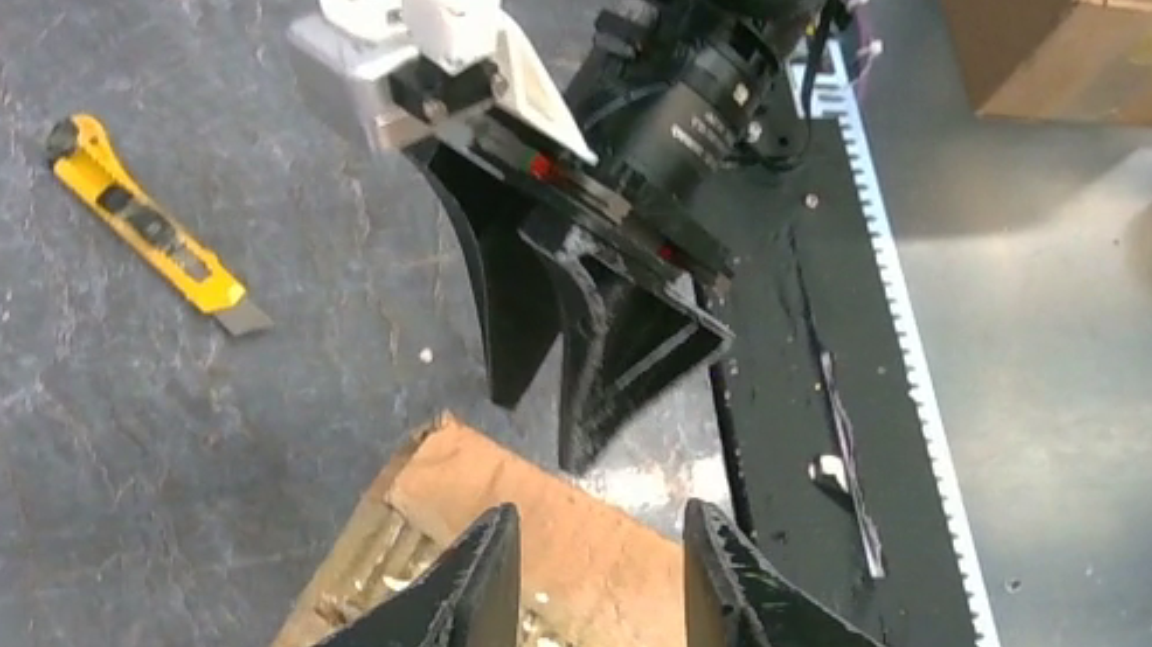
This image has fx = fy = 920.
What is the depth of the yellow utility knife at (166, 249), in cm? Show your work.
True span ≈ 14.3 cm
Endpoints: (56, 125), (242, 335)
Apparent span = √((242 − 56)² + (335 − 125)²) = 281 px
Distance from the camera = focal length × true span / apparent span = 920 × 14.3 / 281 = 46.8 cm
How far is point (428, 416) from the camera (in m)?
0.456
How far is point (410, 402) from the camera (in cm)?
45.6
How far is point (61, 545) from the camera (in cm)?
39.8
